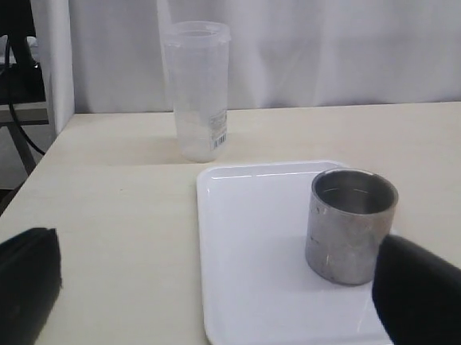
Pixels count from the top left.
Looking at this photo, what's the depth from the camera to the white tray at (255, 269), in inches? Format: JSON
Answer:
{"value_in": 14.3}
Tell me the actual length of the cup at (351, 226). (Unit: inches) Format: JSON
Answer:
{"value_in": 4.0}
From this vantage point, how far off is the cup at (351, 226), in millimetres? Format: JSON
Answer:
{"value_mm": 319}
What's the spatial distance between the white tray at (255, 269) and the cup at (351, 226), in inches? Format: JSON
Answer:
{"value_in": 3.8}
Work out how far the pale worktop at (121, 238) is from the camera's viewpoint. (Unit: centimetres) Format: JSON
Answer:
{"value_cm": 40.7}
